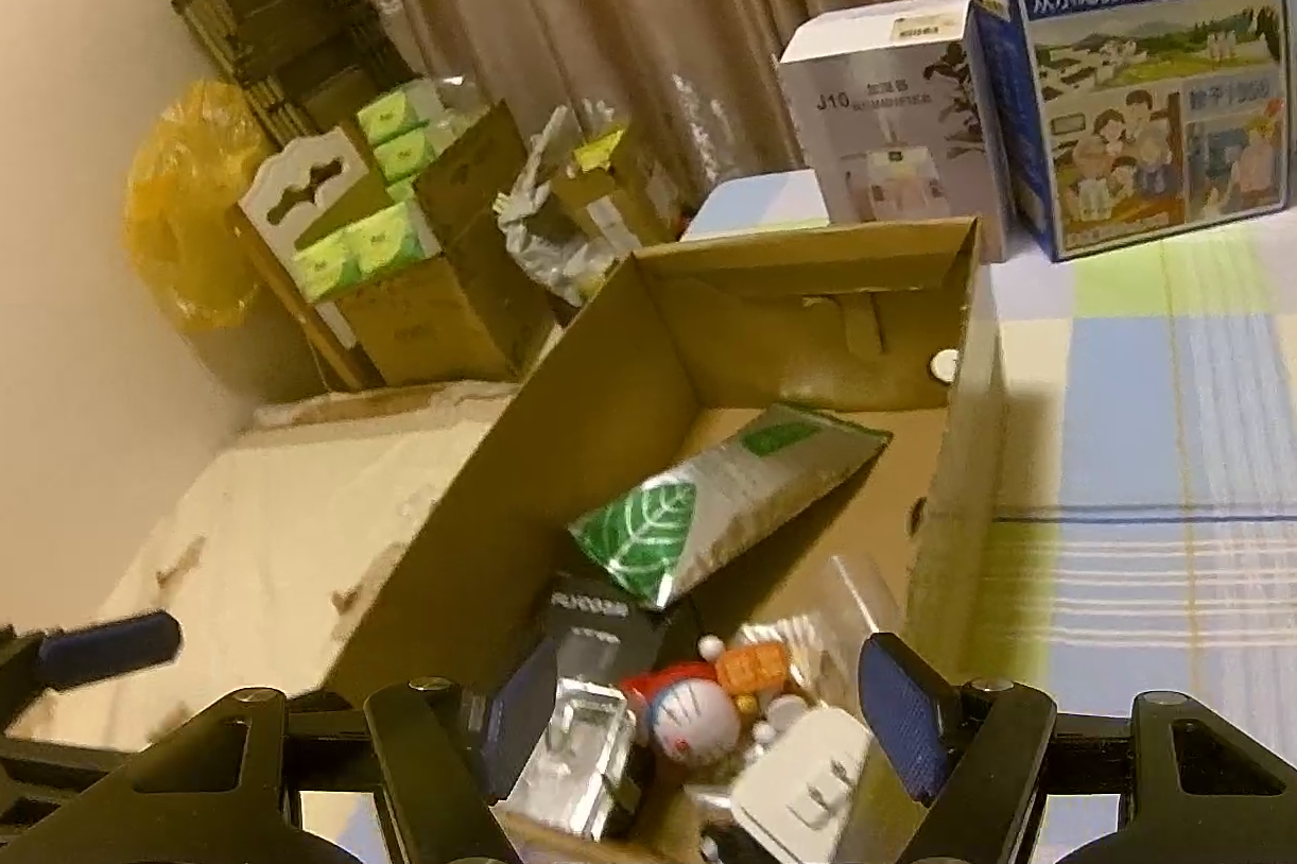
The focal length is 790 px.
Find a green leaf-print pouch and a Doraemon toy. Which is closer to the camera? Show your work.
Green leaf-print pouch: pixel (710, 500), depth ≈ 39.7 cm
Doraemon toy: pixel (694, 718), depth ≈ 31.1 cm
Comparison: 31.1 < 39.7
Answer: Doraemon toy
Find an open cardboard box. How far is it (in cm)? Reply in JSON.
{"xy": [816, 320], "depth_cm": 45.5}
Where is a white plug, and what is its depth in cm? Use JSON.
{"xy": [806, 787], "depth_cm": 28.3}
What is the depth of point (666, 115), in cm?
169.3
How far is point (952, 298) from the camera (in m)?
0.410
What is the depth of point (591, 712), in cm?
32.6
